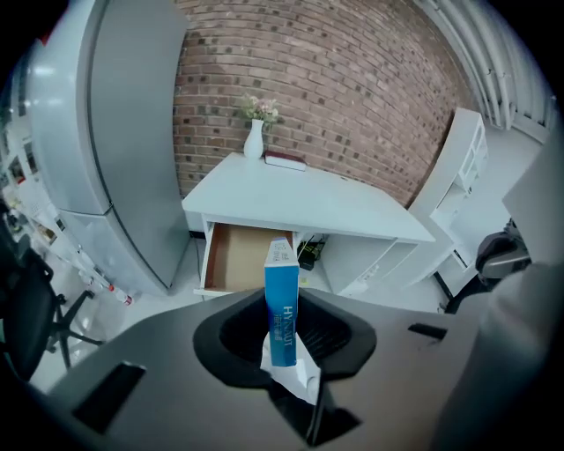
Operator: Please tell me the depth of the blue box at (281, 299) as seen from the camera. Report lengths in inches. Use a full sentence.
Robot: The estimated depth of the blue box at (281, 299) from the camera is 3.6 inches.
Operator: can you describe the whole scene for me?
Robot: it's a wide fisheye view of a room with a white desk against a brick-patterned wall, with a vase of flowers on top. a tall silver-grey cabinet or fridge stands on the left, with a black office chair near it, and there's a white shelving unit on the right. a gripper is in the foreground.
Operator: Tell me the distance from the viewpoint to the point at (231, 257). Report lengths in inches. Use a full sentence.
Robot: The range from the camera to the point at (231, 257) is 20.5 inches.
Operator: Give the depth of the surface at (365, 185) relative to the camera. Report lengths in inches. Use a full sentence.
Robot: The range from the camera to the surface at (365, 185) is 39.7 inches.
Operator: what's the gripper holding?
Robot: it's holding a tall blue and white box.
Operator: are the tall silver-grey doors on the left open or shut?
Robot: they look shut.
